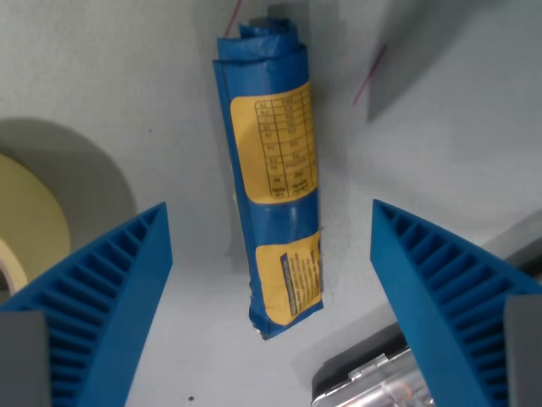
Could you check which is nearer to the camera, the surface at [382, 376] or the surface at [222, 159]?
The surface at [222, 159]
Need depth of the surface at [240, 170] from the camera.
224 millimetres
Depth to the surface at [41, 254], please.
236 millimetres
